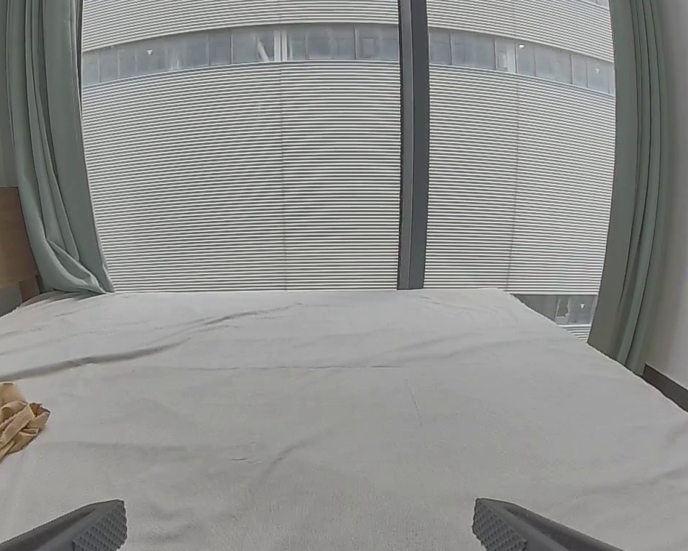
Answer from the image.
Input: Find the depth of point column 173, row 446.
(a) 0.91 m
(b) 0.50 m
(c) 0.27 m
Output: b
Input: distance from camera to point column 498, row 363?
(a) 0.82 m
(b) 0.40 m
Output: a
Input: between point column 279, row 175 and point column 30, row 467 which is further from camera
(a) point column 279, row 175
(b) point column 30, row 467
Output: a
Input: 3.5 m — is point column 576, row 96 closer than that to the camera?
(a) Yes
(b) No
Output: a
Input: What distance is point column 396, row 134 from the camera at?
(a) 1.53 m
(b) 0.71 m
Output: a
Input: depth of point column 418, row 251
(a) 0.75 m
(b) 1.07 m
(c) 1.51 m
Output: c
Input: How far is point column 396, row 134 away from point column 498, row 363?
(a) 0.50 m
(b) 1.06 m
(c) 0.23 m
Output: b
